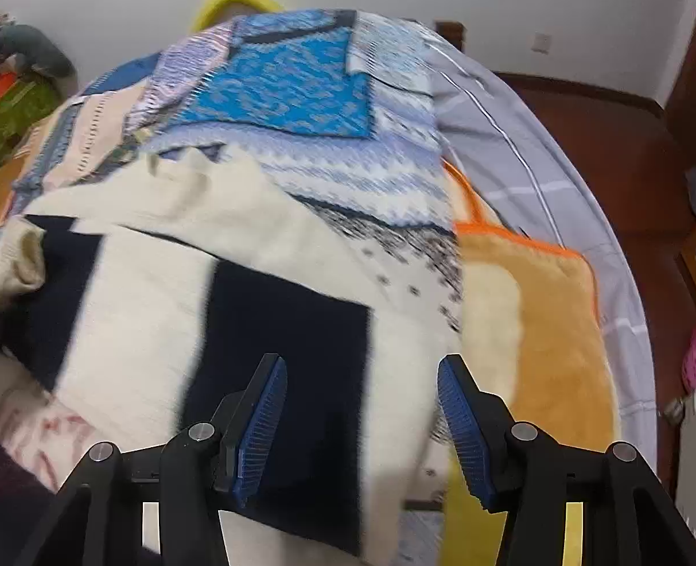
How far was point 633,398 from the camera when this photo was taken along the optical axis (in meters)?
0.224

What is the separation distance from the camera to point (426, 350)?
221 mm

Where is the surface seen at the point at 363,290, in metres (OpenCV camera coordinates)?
(0.010, 0.005, 0.240)

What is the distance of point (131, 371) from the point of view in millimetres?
168

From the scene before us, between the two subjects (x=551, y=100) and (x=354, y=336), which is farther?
(x=551, y=100)

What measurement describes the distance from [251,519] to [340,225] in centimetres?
21.4

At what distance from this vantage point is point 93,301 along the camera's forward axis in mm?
193

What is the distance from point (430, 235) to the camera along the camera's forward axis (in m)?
0.276

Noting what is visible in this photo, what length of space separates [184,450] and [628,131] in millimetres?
1884

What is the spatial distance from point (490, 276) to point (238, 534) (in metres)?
0.243

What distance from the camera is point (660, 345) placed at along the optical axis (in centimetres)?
66.7

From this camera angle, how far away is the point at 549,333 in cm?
23.9

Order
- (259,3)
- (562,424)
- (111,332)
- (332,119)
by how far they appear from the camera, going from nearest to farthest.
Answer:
(111,332), (562,424), (332,119), (259,3)

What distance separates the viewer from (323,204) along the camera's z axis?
0.281 metres

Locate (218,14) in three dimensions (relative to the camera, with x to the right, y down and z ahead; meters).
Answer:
(-0.514, -1.037, 1.016)

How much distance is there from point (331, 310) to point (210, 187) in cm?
13.5

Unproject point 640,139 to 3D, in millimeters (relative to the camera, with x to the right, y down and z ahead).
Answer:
(1360, -667, 1126)

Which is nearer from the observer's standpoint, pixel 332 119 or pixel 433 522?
pixel 433 522

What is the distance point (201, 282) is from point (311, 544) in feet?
0.534

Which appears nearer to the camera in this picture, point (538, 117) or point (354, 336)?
point (354, 336)

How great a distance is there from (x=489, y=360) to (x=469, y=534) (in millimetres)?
126

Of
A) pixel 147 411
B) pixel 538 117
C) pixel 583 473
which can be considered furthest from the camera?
pixel 538 117

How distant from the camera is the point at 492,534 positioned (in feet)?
0.573
